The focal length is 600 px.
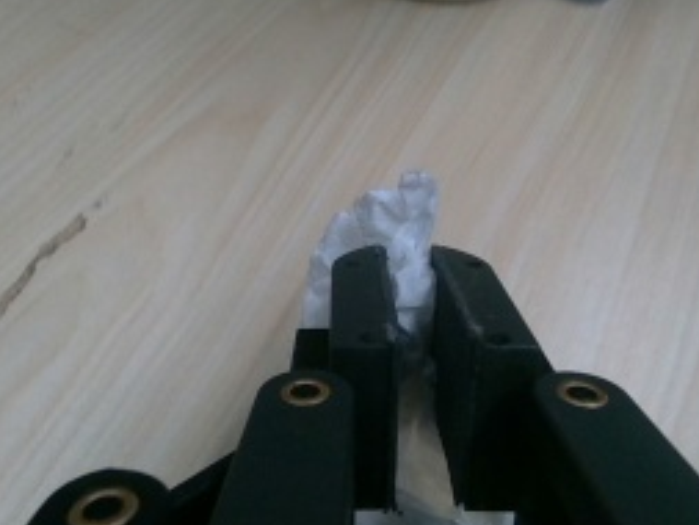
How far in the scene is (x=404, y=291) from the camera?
108 mm

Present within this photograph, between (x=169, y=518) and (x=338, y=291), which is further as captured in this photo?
(x=338, y=291)

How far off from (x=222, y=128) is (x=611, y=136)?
13.9 cm

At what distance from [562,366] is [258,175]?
0.111m

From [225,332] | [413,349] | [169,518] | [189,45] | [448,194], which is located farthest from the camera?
[189,45]

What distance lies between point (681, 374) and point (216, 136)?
0.535 feet

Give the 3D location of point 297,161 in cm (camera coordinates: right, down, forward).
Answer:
(-1.8, -3.4, 20.2)

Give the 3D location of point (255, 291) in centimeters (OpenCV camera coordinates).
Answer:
(-2.8, 0.8, 17.6)

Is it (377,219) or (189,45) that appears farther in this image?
(189,45)

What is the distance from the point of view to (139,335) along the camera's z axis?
168 millimetres

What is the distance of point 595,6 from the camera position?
0.832 feet

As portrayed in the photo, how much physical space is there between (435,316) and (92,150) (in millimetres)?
147

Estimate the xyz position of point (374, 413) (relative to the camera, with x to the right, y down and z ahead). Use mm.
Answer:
(3, 20, 79)

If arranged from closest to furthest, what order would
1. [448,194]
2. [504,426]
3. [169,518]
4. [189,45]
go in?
[169,518] < [504,426] < [448,194] < [189,45]

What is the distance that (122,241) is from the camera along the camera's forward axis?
0.183 m

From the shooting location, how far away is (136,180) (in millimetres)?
196

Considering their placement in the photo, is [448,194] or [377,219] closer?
[377,219]

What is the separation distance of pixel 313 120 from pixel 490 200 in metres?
0.068

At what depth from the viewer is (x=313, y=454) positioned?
6.1 cm

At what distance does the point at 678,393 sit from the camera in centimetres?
16.5

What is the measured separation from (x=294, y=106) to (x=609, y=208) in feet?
0.375

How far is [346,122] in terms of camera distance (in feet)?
0.697

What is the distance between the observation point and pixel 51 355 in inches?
6.44
